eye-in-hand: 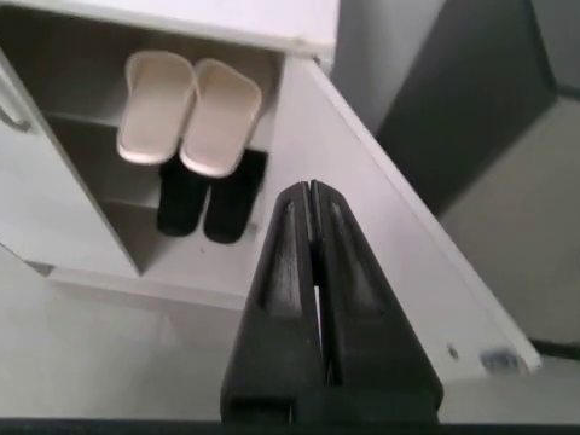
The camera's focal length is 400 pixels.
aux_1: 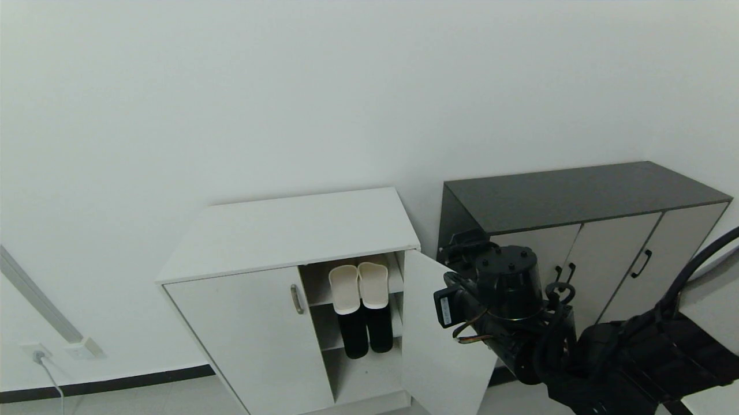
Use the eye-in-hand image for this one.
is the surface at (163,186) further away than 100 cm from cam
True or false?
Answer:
False
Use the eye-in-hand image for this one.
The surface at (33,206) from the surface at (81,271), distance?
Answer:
Around 39.6 cm
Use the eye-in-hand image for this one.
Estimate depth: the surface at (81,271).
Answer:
Around 100.6 cm
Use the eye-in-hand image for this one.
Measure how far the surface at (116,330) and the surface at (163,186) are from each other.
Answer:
Around 46.0 cm
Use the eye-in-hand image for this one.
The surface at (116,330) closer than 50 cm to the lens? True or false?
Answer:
False
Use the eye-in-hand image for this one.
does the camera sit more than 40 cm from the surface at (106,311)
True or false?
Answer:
True
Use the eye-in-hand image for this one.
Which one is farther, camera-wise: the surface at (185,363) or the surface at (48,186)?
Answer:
The surface at (185,363)
